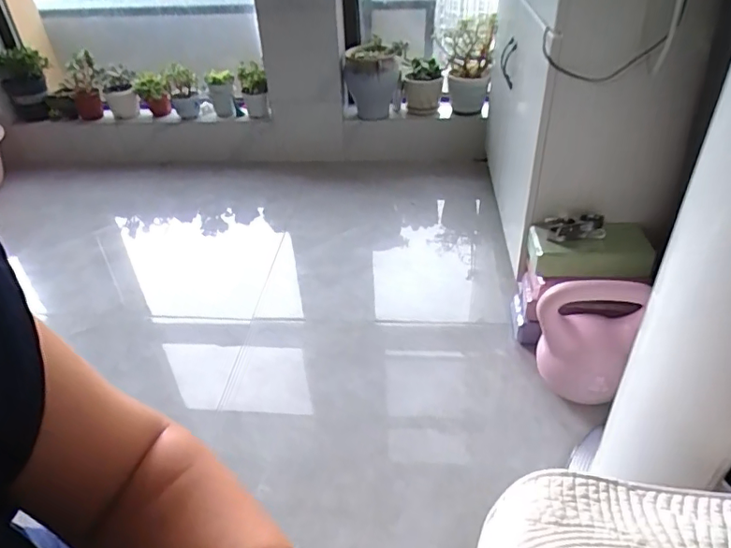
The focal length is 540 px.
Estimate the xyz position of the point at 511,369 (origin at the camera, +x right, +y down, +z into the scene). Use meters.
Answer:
(0.308, 0.202, 1.134)

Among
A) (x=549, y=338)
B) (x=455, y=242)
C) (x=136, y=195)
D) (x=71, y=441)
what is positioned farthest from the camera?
(x=455, y=242)

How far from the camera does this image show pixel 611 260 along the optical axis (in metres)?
1.11

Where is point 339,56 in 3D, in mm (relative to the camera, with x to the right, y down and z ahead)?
(-75, -624, 1544)

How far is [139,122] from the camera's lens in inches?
70.33

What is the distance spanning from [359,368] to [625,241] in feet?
2.00

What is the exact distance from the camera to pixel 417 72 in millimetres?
1601

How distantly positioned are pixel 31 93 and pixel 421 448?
5.384 feet

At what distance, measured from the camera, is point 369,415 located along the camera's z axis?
1.07 meters

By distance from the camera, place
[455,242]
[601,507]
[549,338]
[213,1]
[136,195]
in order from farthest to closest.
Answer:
[455,242] > [136,195] > [213,1] > [549,338] > [601,507]

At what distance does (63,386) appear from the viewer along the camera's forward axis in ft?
1.02

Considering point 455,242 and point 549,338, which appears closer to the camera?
point 549,338

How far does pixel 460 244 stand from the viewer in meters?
2.16

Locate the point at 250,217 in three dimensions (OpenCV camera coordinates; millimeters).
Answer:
(-432, -213, 2023)

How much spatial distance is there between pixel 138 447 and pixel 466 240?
1.90 m

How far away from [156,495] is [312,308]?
3.238 ft

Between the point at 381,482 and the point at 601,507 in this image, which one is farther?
the point at 381,482

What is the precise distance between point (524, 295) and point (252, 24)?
1097 millimetres

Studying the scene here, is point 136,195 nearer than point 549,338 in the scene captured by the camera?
No

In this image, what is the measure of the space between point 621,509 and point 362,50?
1349 millimetres

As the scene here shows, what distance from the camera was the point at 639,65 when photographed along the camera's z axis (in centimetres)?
95.4

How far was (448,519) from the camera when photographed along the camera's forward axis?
0.91 meters

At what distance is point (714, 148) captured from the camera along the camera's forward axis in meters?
0.56
